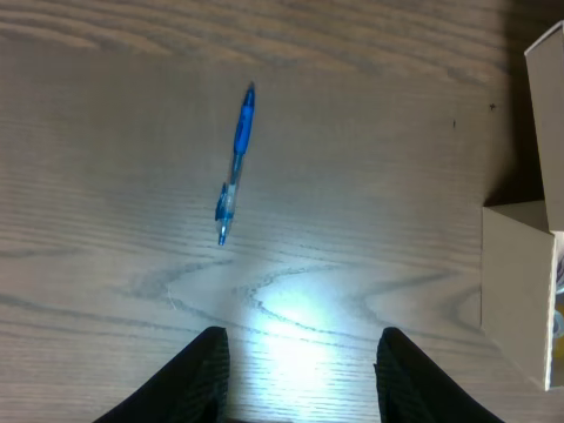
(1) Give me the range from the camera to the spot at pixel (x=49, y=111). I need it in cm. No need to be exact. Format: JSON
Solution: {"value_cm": 34}
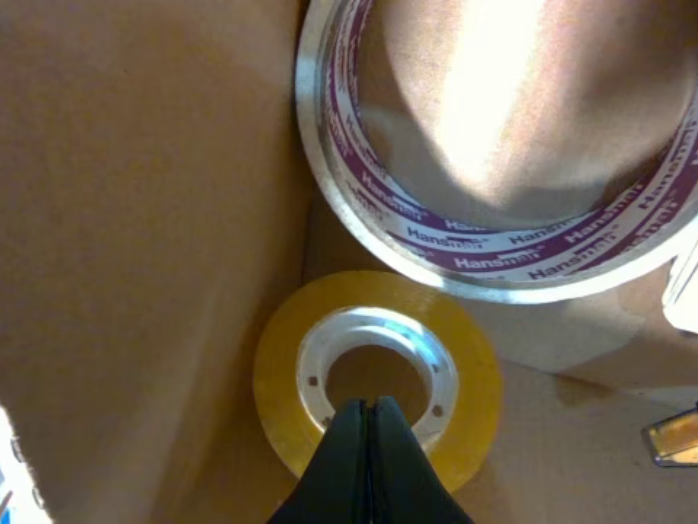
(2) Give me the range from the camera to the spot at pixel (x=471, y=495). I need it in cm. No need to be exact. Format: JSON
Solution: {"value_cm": 11}
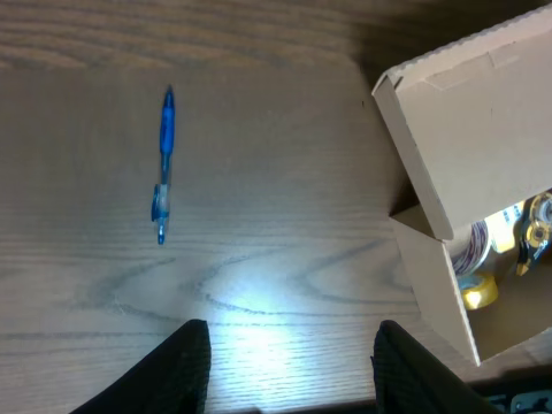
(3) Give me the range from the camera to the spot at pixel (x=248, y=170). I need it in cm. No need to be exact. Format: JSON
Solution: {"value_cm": 37}
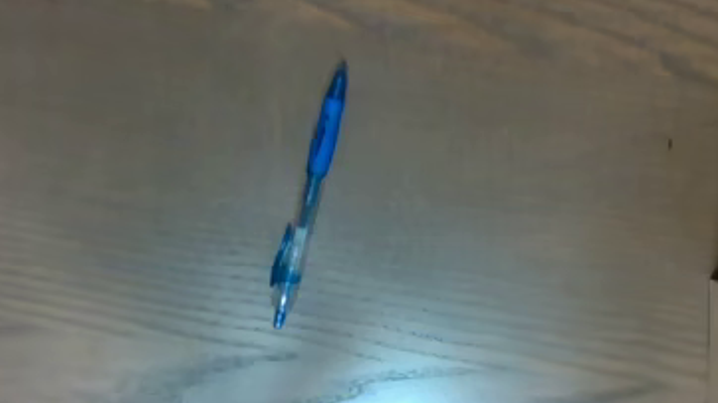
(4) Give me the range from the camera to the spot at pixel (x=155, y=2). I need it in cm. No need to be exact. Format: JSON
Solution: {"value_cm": 35}
